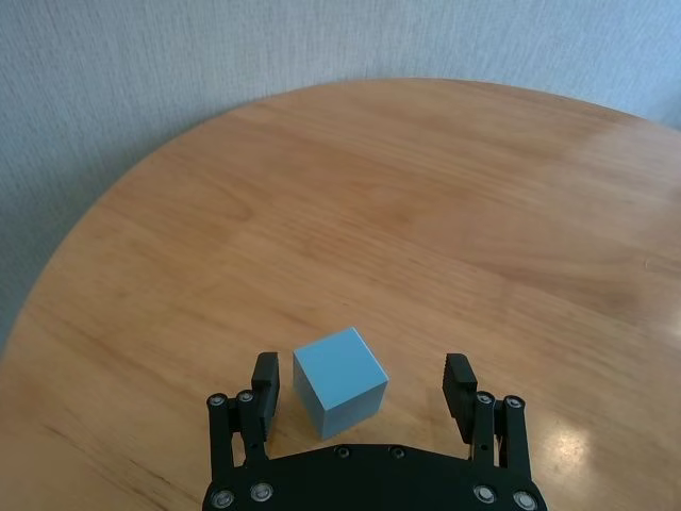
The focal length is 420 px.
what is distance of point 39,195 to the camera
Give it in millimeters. Its depth is about 346 millimeters.
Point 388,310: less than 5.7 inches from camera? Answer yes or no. no
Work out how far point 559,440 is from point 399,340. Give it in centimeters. 8.5 centimeters
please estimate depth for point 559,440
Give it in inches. The depth is 7.4 inches.
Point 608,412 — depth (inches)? 7.9 inches from the camera.
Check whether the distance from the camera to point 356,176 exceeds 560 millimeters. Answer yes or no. no
